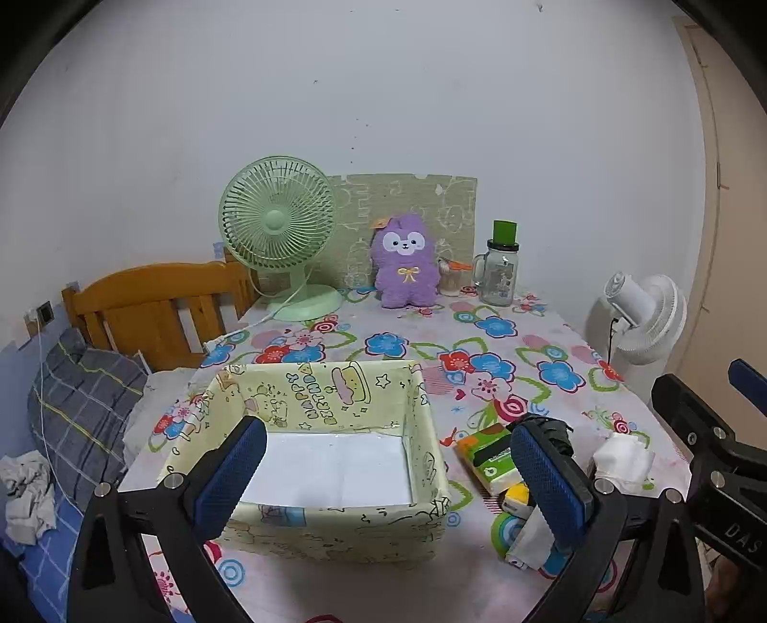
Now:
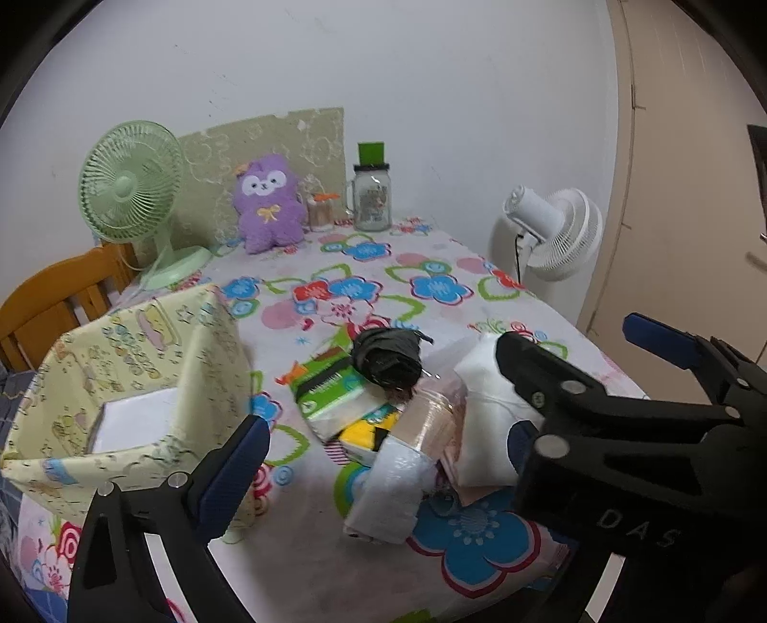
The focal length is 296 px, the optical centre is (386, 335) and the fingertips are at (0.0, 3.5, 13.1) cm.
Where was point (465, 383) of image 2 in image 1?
[598, 465]
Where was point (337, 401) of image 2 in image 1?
[512, 470]
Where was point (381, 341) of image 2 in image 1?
[552, 432]
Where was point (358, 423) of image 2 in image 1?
[517, 485]
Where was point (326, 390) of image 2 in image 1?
[502, 460]
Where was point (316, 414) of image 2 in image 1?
[497, 478]
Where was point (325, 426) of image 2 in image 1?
[498, 486]
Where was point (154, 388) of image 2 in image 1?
[321, 431]
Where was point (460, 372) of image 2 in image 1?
[596, 458]
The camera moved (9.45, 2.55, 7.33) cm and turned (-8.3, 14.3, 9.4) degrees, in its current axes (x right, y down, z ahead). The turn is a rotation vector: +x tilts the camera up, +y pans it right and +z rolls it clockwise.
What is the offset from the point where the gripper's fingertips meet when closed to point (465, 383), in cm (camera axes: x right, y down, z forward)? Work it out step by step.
In image 1: (598, 465)
Lens distortion: too large to triangulate
Estimated depth ~ 16.4 cm
Right of the camera ~ 4.6 cm
Down from the camera ~ 2.8 cm
Offset = (right, down, depth) - fingertips = (4.6, 2.8, 16.4) - (0.0, 3.5, 13.1) = (4.6, -0.7, 3.3) cm
Between the fingers? no
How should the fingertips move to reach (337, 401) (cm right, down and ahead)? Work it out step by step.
In image 1: (512, 470)
Lens distortion: too large to triangulate
Estimated depth ~ 18.0 cm
Right of the camera ~ -3.0 cm
Down from the camera ~ 4.2 cm
Offset = (right, down, depth) - fingertips = (-3.0, 4.2, 18.0) - (0.0, 3.5, 13.1) = (-3.0, 0.7, 4.9) cm
Between the fingers? no
